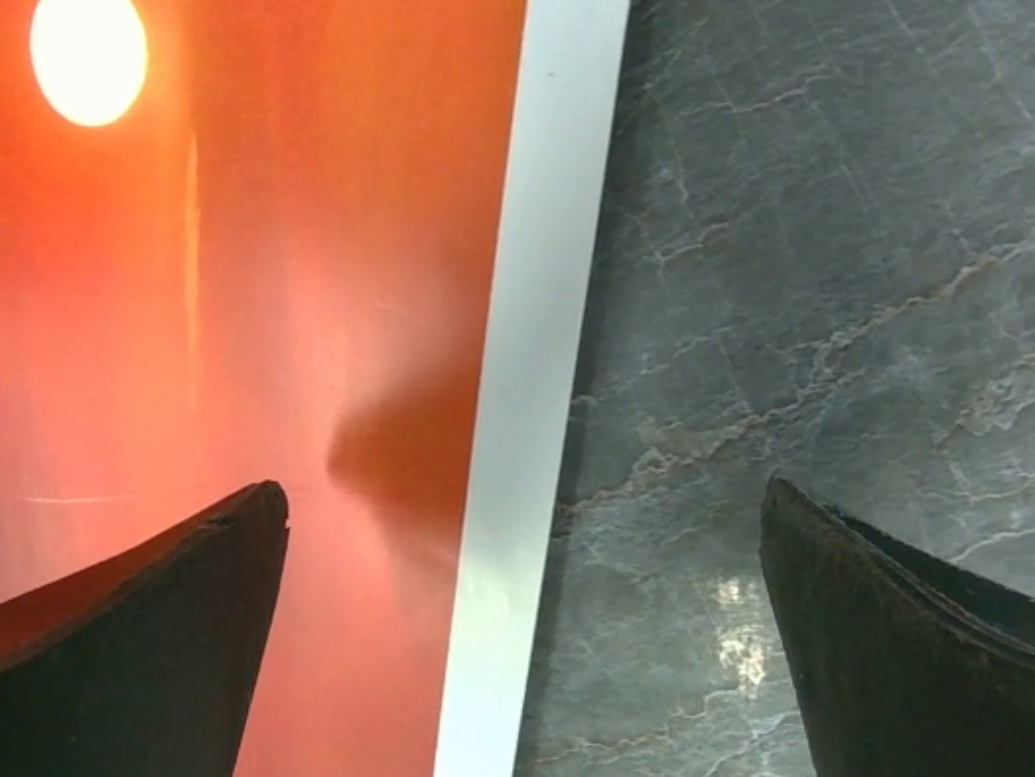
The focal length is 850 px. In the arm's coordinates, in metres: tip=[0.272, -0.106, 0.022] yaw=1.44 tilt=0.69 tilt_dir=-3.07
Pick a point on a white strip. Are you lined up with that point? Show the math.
White strip: pixel (497, 673)
Spot straight below the gripper: (530, 478)
Offset right in the picture ≈ -0.008 m
Offset up in the picture ≈ -0.042 m
Picture right, in the arm's axes = (cos(yaw), sin(yaw)) = (cos(1.44), sin(1.44)) = (0.130, 0.991)
Picture up, in the arm's axes = (-sin(yaw), cos(yaw)) = (-0.991, 0.130)
Move = offset right * picture right + offset up * picture up = -0.008 * (0.130, 0.991) + (-0.042) * (-0.991, 0.130) = (0.041, -0.013) m
New position = tip + move = (0.272, -0.106) + (0.041, -0.013) = (0.313, -0.119) m
Distance to move = sqrt(0.041^2 + (-0.013)^2) = 0.043 m
Lined up (within 0.02 m)? 0.043 >= 0.02, so no
